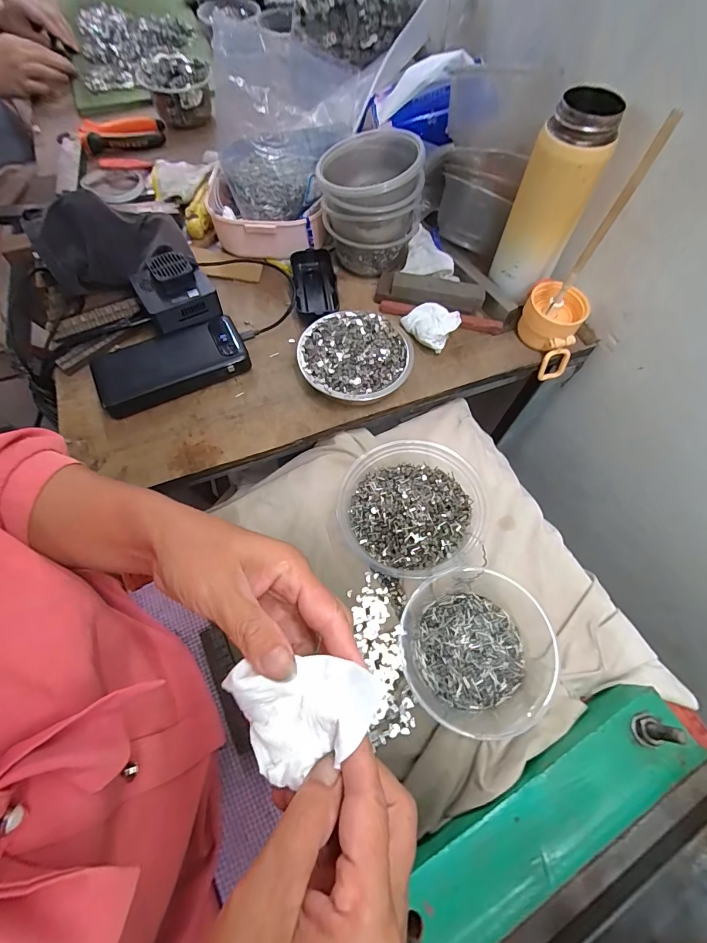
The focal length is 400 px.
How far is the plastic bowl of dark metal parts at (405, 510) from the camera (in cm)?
38.6
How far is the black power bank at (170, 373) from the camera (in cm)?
43.6
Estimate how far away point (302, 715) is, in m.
0.182
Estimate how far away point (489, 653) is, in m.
0.320
